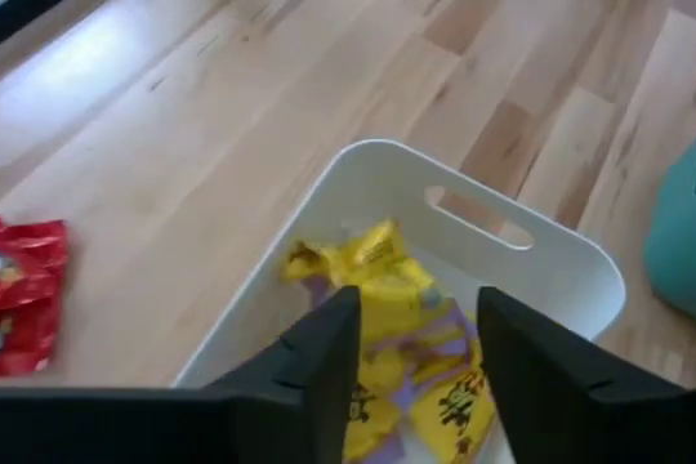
* **end effector to the red candy packet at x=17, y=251 axial:** 10.3 centimeters
* **range to the white tray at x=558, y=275 from gripper tips:** 12.1 centimeters
* **the red candy packet left-right offset from the fingertips:** Left: 20.3 centimeters
